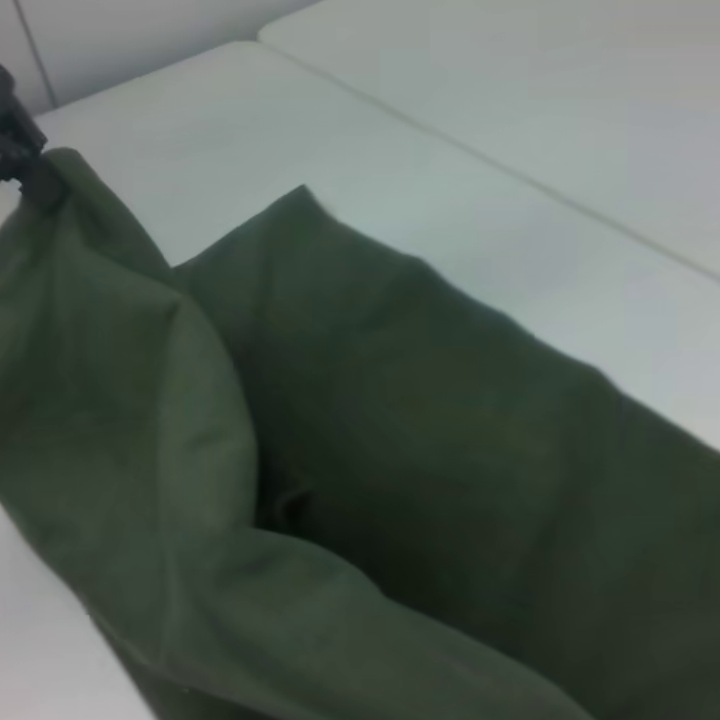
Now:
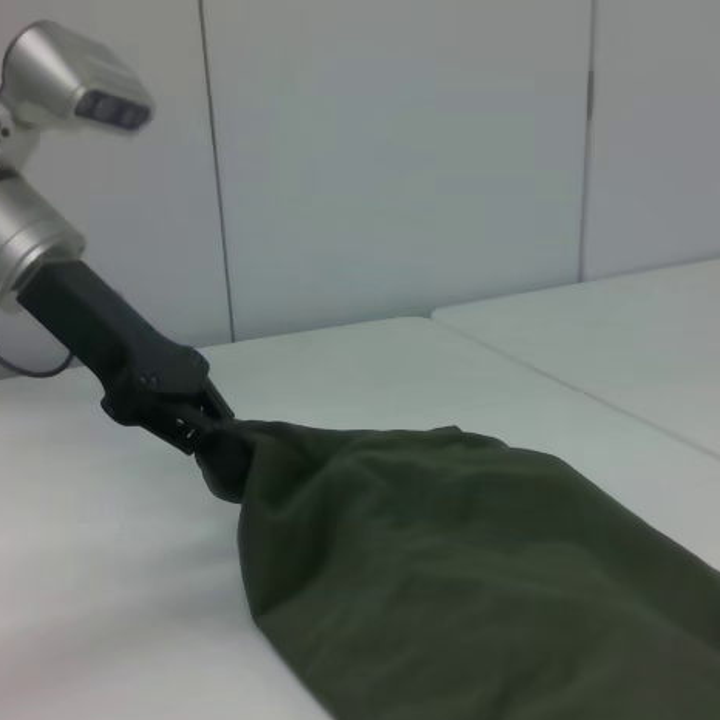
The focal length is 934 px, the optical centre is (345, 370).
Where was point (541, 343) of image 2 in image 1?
[366, 60]
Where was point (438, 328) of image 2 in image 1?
[261, 55]
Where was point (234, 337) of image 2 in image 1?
[50, 103]
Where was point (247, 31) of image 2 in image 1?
out of view
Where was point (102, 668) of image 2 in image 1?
out of view
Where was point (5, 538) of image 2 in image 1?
out of view
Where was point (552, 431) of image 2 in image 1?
[376, 176]
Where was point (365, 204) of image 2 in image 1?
out of view
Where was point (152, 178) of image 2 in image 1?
out of view
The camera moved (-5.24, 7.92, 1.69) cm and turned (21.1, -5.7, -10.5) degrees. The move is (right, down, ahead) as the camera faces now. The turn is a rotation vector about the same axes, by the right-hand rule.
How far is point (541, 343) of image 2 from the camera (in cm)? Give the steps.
In image 1: (366, 60)
Lens distortion: small
Without the rotation = (366, 60) rotated by (-21.1, 5.7, 10.5) degrees = (480, 429)
Shift in y = 429 - 343 = 86 px
Pixels from centre = 429 - 370 = 59 px
Depth = (focal length * move down - pixels from centre * move ahead) / shift = (934 * 7.92 - 59 * 1.69) / 86 = (7397.28 - 99.71) / 86 = 7297.57 / 86 = 84.9 cm
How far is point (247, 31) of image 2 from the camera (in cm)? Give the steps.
In image 1: out of view, so can't triangulate
Depth ~ 78.1 cm
